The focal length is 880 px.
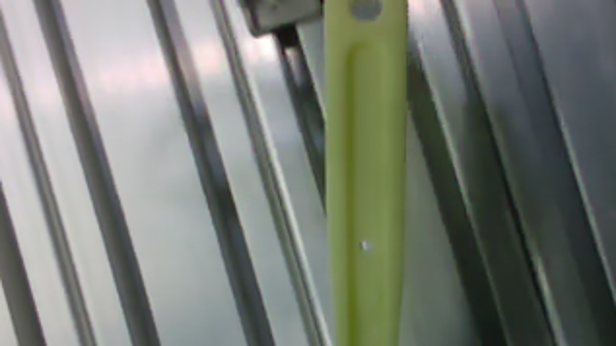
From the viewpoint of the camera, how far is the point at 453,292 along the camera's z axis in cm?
30.4

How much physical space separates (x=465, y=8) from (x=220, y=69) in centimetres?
9.0

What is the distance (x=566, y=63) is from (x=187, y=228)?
0.480 ft

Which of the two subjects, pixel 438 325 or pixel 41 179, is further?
pixel 41 179

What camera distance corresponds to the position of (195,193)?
1.046ft

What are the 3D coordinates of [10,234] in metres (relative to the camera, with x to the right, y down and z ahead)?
(-0.107, 0.022, 0.327)

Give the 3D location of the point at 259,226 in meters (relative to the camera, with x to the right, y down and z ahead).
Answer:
(-0.017, 0.019, 0.315)

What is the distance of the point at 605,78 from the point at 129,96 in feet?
0.56

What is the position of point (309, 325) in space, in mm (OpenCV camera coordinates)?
(1, 54, 310)

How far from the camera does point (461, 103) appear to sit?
1.011 feet

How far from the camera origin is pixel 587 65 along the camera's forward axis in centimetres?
30.3

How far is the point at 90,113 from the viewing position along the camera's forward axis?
327 millimetres

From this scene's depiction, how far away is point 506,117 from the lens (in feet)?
1.00

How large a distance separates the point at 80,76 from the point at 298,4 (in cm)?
8.4

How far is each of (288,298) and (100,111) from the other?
0.10 metres

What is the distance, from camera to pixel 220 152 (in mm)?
319

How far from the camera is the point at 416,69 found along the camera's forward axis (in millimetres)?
311

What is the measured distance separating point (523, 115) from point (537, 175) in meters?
0.02

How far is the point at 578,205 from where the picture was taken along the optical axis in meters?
0.30

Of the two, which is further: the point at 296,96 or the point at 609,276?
the point at 296,96
